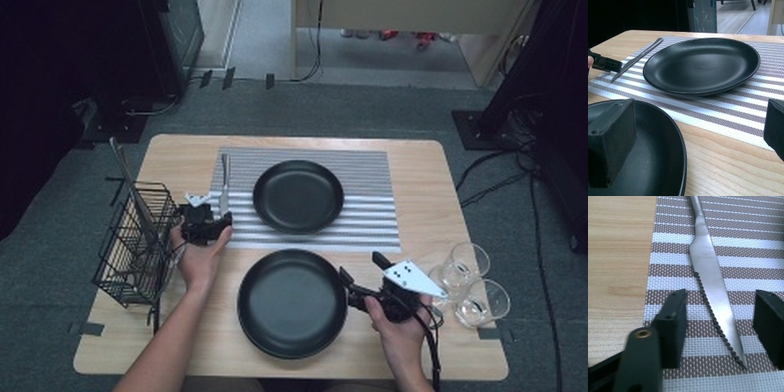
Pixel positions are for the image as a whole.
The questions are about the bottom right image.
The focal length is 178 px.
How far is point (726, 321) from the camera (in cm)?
11.5
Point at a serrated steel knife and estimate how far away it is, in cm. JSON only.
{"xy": [712, 277], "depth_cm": 13.2}
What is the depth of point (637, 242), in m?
0.141
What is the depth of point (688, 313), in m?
0.117
